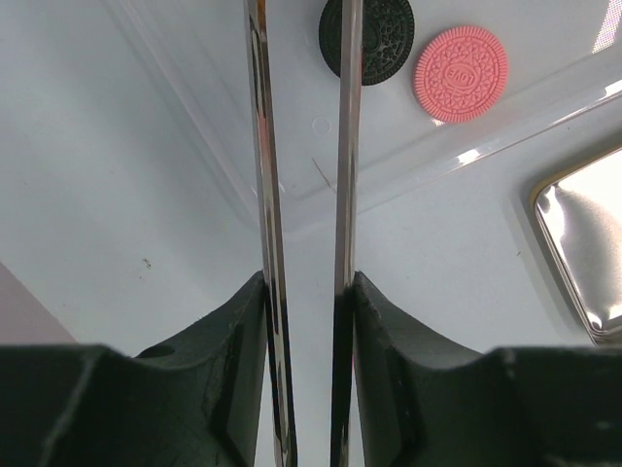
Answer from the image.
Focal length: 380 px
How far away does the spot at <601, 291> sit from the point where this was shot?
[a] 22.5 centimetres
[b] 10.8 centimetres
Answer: a
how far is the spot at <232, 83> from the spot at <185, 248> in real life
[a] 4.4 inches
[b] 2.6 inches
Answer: a
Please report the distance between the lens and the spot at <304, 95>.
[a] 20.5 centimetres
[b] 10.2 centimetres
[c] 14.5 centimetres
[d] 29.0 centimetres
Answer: a
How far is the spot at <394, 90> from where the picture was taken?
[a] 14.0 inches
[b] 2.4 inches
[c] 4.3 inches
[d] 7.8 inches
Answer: d
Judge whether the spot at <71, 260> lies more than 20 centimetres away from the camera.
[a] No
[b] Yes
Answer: b
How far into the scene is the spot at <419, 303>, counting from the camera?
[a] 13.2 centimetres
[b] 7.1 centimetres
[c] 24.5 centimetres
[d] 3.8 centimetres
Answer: c
